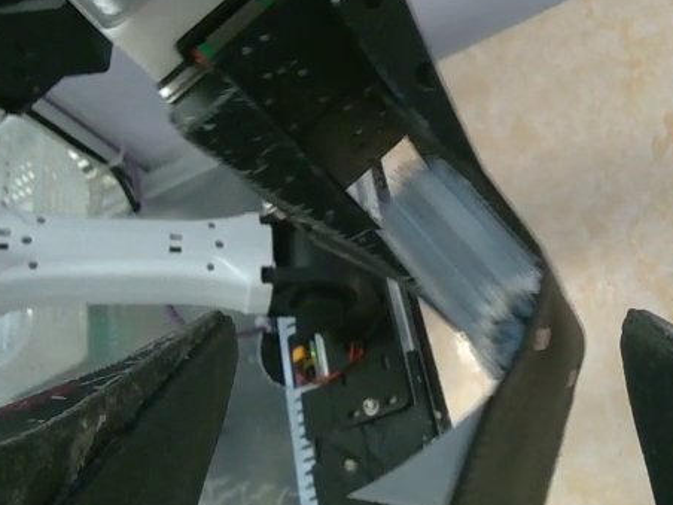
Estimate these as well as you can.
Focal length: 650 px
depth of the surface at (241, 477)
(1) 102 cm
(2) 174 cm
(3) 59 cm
3

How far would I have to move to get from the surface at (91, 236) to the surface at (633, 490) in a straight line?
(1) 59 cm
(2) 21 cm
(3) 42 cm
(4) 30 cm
3

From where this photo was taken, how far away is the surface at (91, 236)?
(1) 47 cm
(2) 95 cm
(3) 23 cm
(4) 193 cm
1

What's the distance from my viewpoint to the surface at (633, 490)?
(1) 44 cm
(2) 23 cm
1

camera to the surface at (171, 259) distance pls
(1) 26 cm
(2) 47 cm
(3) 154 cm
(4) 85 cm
2

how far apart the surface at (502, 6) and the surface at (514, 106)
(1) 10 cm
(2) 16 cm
2

